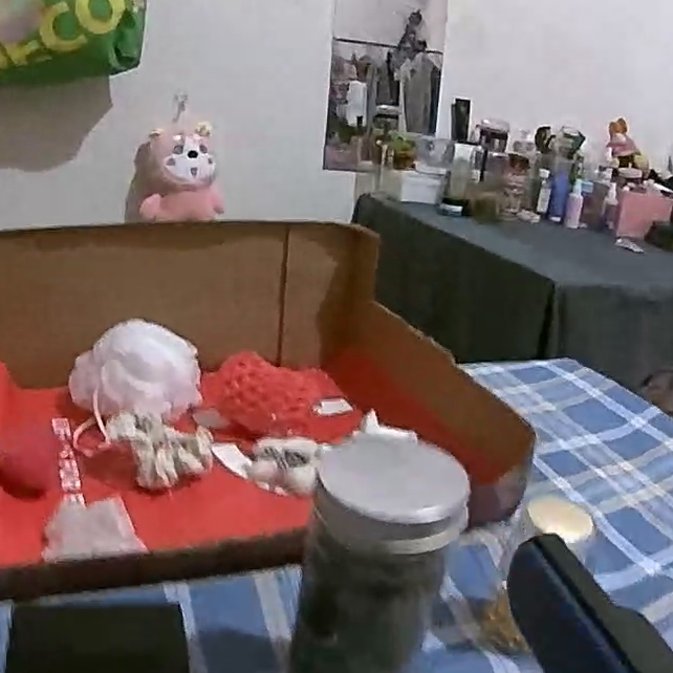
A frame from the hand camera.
Where the cardboard box at pixel [452, 374] is the reference, is the white scrunchie right or left of it in the photo? left
Depth from the camera, the grey lid as reference: is the cardboard box at pixel [452, 374] closer or farther? farther
which way does the white scrunchie need to move to get to the grey lid? left or right? right
in the photo, does the cardboard box at pixel [452, 374] have to go down or up to get to the grey lid? down
The gripper's maximum opening is 5 in. Is the grey lid narrow enough to go between the fingers? yes
If the robot picked up the grey lid and carried it to the white scrunchie, would that object end up farther from the camera or closer to it than where it started? farther
